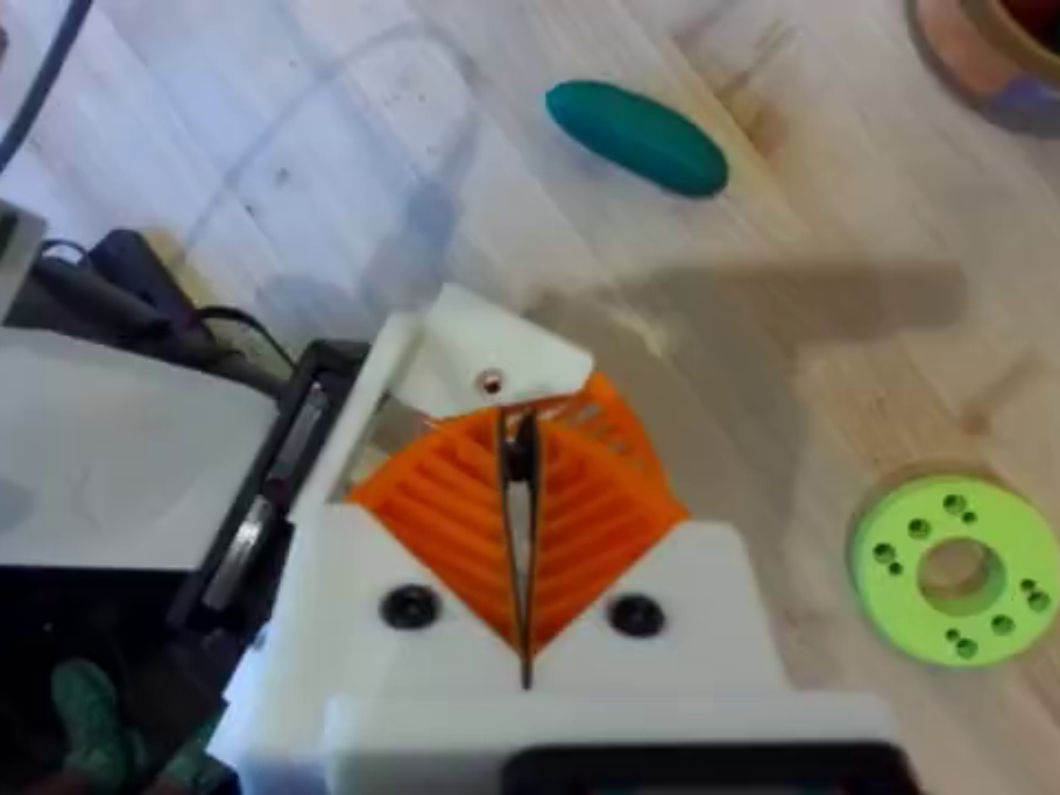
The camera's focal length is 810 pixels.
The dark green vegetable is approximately 3.4 cm in width.
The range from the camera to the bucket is 27.3 cm.
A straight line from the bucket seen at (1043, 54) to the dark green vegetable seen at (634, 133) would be 15.5 cm long.
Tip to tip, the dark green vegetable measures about 9.4 cm.
